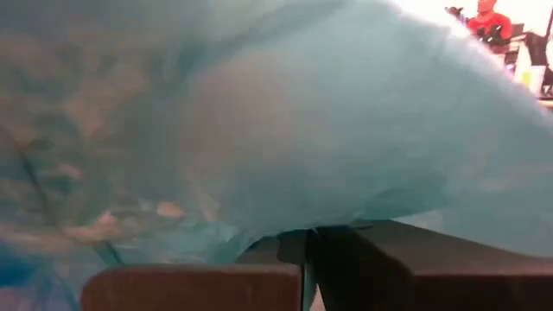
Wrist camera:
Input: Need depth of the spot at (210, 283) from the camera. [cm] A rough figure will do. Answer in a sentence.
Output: I'd estimate 3 centimeters.
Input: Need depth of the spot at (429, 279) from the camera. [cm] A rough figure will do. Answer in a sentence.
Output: I'd estimate 4 centimeters.
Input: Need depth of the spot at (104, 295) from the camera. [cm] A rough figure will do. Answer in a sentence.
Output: I'd estimate 3 centimeters.
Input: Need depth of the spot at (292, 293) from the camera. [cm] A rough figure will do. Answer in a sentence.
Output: I'd estimate 3 centimeters.
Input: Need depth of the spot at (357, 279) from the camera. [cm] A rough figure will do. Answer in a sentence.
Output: I'd estimate 6 centimeters.
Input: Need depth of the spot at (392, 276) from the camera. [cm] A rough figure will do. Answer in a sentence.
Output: I'd estimate 4 centimeters.
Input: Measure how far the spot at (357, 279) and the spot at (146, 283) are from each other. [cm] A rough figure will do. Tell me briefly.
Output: Best guess: 4 centimeters.
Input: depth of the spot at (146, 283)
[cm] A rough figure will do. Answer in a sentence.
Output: It's about 3 centimeters away.
